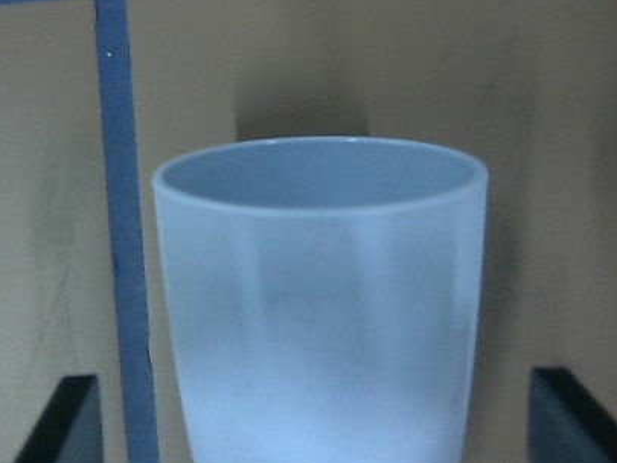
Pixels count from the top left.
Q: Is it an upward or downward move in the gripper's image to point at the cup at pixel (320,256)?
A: It's up.
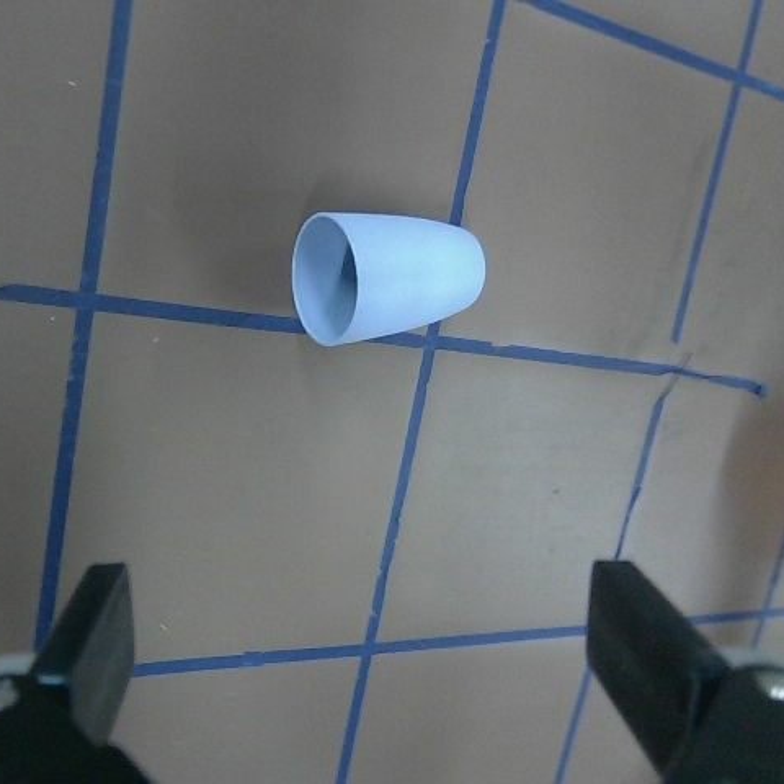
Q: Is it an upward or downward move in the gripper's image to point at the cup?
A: It's up.
